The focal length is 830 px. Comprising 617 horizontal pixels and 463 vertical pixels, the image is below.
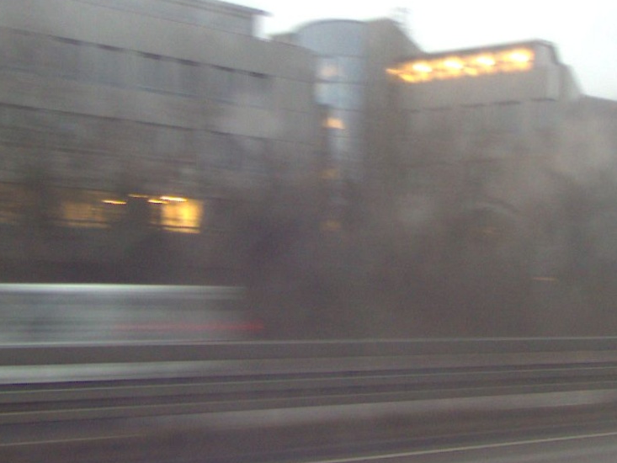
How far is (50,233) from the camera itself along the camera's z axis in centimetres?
2778

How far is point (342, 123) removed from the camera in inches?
1588

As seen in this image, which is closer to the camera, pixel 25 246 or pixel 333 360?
pixel 333 360

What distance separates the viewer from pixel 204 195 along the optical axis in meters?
34.3

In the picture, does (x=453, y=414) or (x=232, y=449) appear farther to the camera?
(x=453, y=414)

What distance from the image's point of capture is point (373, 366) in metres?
10.9

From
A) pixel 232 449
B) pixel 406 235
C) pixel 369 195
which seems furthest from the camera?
pixel 406 235

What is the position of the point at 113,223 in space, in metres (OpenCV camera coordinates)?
(-7.16, -0.28, 30.22)

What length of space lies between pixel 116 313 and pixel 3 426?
3656 mm

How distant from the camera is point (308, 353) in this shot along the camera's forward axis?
1006cm

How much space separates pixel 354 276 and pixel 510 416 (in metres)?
23.3

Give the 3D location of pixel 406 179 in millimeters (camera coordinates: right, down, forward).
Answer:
(3991, -2010, 34444)

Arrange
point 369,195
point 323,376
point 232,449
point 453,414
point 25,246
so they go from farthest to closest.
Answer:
point 369,195
point 25,246
point 453,414
point 323,376
point 232,449

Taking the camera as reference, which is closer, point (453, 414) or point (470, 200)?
point (453, 414)

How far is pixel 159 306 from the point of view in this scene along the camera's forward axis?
11.8 metres

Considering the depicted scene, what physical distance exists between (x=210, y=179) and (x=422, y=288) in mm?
11559

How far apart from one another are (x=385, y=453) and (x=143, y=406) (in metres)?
2.93

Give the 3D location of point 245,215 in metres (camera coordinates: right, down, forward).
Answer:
(-2.52, -0.57, 32.91)

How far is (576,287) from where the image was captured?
39.2 m

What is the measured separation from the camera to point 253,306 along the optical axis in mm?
12683

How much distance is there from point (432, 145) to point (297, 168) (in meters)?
9.40

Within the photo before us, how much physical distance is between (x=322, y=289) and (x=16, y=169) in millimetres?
13200

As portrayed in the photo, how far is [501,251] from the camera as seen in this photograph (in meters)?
38.6
